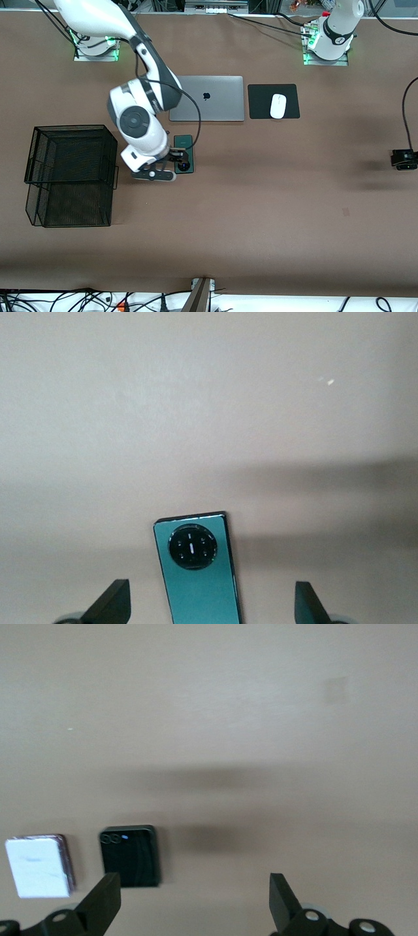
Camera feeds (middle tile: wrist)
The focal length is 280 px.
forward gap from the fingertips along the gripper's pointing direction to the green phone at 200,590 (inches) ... 4.3
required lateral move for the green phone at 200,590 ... left
